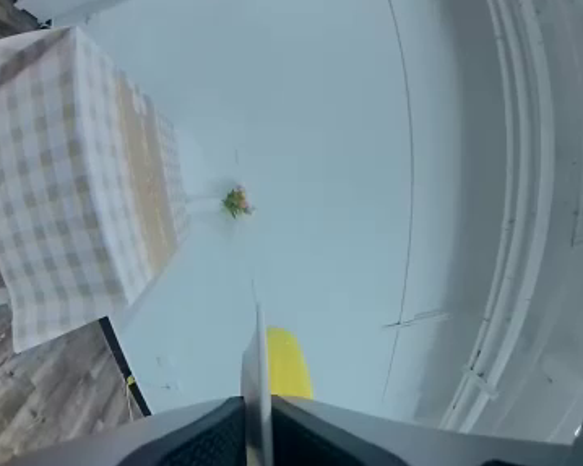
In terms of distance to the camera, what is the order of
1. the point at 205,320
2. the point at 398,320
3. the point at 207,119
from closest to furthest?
the point at 207,119 → the point at 205,320 → the point at 398,320

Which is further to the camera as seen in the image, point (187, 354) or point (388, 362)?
point (388, 362)

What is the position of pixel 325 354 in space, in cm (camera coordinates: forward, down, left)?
(169.3, 89.8, -27.8)

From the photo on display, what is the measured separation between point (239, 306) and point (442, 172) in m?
1.654

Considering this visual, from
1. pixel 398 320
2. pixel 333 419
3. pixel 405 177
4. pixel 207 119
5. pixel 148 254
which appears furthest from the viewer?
pixel 398 320

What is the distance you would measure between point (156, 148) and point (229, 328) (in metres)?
1.154

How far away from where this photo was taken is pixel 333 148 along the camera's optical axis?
4.710 ft

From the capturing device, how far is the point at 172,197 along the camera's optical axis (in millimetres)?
1003

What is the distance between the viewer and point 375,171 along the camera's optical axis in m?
1.520

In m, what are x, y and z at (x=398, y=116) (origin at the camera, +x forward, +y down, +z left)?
(1.497, -0.745, -0.678)

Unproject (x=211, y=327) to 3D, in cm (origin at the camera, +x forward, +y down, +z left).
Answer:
(144.5, 60.6, 51.1)

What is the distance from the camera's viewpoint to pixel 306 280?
60.50 inches

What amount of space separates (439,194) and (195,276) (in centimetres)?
172.7

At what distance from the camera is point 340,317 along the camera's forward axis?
1652 millimetres

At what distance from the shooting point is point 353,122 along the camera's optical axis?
4.711 ft

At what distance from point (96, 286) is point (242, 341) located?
1264 millimetres

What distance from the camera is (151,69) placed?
1.132 m

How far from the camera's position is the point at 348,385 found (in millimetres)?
1820

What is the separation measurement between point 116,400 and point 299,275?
155.4 cm

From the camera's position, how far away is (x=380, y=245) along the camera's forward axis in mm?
1619

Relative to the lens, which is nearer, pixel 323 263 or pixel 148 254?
pixel 148 254

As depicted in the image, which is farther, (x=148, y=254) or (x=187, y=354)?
(x=187, y=354)

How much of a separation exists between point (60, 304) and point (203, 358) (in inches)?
50.80
